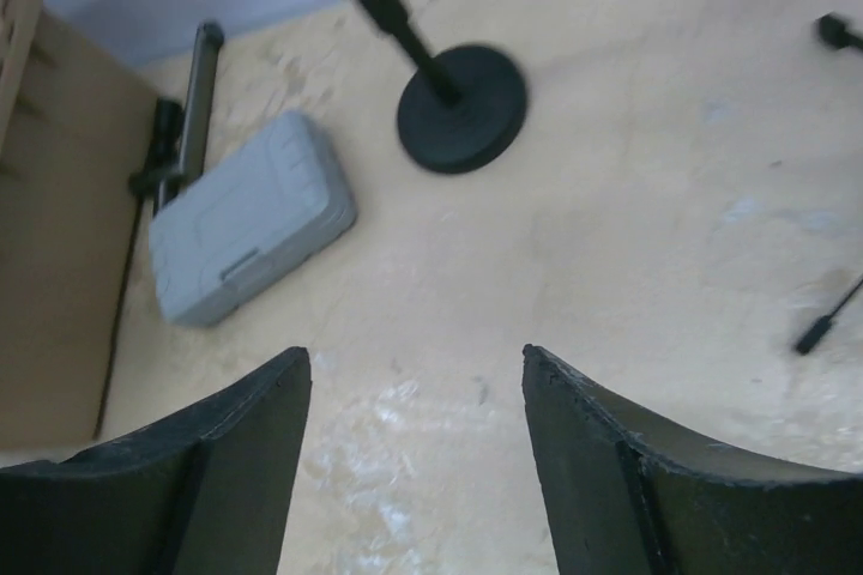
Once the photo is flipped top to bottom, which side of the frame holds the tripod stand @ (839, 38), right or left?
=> Right
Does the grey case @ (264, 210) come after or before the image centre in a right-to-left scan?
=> After
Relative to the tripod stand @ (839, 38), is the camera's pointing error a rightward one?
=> No
